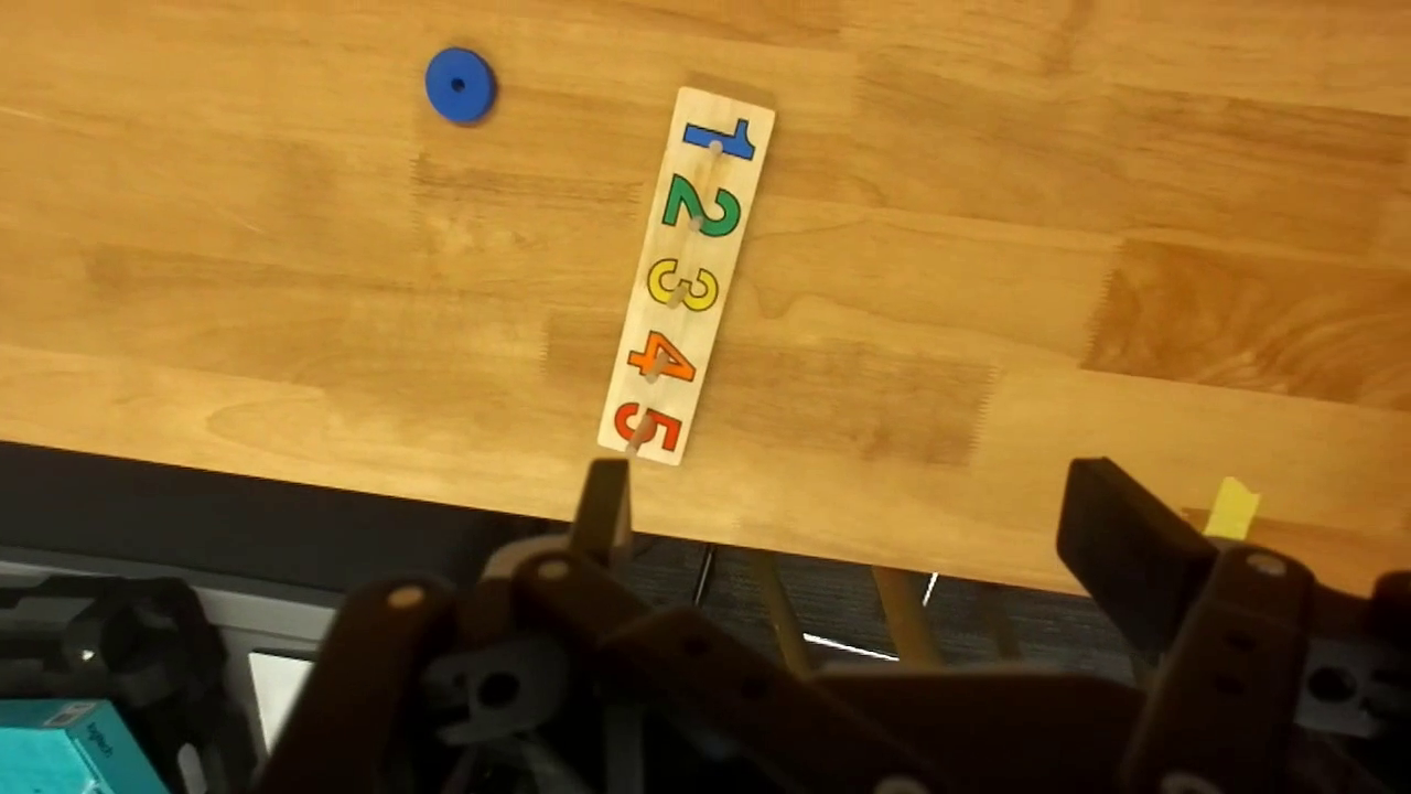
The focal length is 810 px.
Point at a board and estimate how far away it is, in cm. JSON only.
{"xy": [722, 128], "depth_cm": 44.3}
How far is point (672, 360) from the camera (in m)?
0.491
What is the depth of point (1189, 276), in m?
0.445
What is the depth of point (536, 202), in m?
0.472
